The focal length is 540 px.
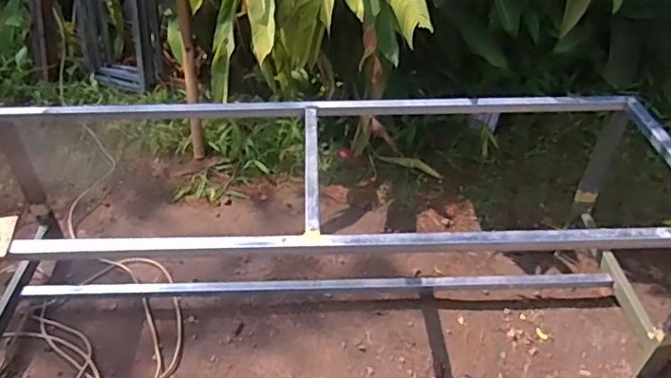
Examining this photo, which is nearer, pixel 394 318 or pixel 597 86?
pixel 394 318

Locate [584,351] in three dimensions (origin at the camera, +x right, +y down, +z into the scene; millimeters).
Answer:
(753, 492, 1696)

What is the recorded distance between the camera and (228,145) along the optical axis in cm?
235.0

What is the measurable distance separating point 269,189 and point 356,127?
1.499 ft

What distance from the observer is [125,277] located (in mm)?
1890

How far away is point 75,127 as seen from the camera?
2541 mm

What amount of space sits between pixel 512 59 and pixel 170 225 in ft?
5.254

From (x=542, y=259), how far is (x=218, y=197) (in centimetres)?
124.4

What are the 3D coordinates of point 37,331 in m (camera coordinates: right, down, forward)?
(-0.960, 0.458, 1.722)

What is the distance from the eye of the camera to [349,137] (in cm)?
232.0

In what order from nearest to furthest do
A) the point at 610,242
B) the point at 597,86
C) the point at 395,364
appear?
the point at 610,242 → the point at 395,364 → the point at 597,86

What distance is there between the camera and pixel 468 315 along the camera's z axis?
70.28 inches

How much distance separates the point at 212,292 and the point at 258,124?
2.776ft

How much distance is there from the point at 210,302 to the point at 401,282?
0.643 metres

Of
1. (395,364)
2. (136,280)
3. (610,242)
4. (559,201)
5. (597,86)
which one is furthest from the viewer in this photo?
(597,86)

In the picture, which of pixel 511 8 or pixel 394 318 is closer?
pixel 394 318

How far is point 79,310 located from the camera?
1779 millimetres

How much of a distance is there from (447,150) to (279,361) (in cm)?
121.1

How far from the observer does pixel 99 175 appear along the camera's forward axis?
2.259m

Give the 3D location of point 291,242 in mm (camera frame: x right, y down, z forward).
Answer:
(-101, 121, 1234)

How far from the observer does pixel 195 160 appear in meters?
2.333

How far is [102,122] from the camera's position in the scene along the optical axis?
2484 mm

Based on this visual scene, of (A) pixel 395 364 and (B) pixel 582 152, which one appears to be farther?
(B) pixel 582 152
